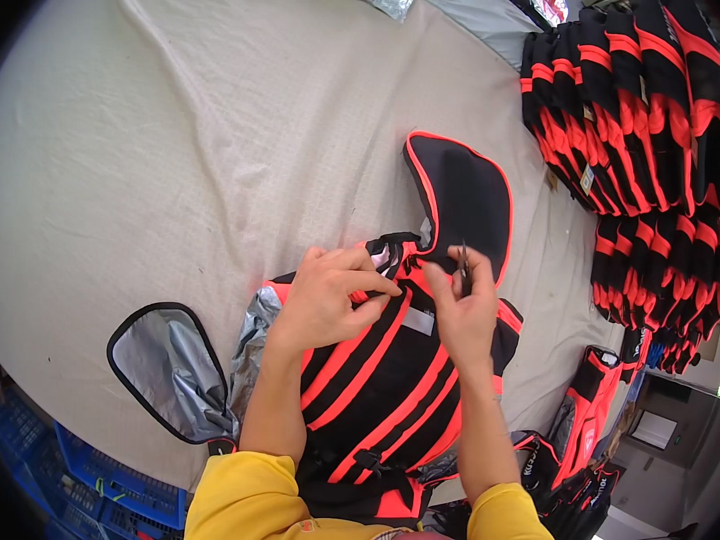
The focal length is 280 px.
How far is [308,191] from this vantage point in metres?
0.394

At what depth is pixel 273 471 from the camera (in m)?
0.271

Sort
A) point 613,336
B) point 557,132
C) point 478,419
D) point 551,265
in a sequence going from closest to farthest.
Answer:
point 478,419
point 557,132
point 551,265
point 613,336

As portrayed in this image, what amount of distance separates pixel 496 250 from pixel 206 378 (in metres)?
0.540

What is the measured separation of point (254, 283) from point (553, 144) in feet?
2.297

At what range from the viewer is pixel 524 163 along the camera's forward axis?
52.9 centimetres

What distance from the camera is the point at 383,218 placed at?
43.1cm

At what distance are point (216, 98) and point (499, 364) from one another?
0.696 m

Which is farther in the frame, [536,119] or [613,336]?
[613,336]

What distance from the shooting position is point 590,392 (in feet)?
2.002

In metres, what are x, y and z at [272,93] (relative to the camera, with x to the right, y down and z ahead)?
(-0.143, -0.280, 0.358)

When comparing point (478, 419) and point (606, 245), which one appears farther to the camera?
point (606, 245)

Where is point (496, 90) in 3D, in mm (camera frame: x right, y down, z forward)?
(317, -426, 493)

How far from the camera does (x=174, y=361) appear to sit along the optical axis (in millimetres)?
341

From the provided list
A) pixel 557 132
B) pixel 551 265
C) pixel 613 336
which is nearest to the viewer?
pixel 557 132

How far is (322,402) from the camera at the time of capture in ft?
1.205

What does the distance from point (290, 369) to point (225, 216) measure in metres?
0.225

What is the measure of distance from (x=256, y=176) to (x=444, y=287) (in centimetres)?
30.0

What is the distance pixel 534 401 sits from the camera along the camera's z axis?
613 millimetres

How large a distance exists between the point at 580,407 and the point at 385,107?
0.971 meters

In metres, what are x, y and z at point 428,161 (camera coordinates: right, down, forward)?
(0.098, -0.157, 0.369)

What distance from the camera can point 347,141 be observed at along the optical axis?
40.4 cm
